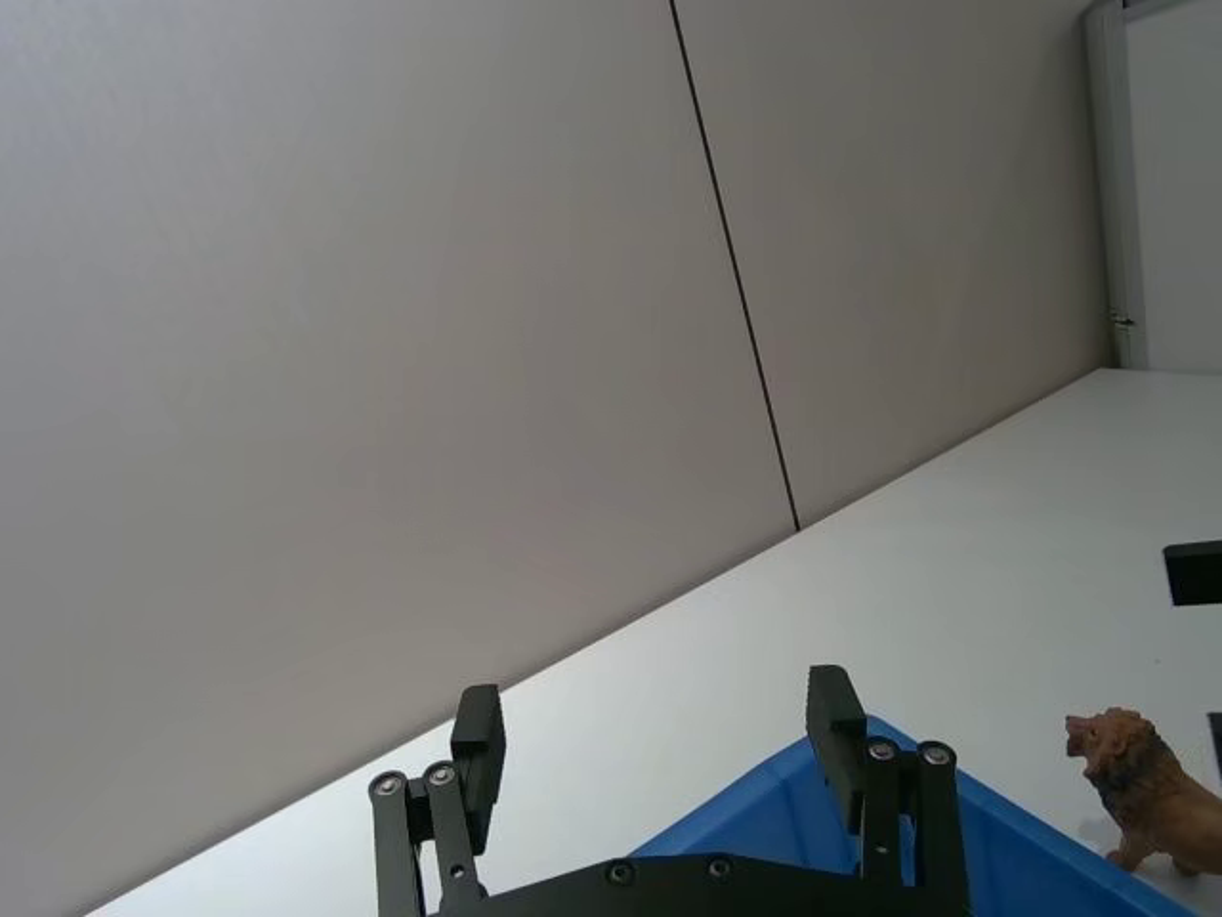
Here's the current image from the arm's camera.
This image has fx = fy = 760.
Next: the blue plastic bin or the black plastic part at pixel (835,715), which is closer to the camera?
The black plastic part.
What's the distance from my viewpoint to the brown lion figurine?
27 centimetres.
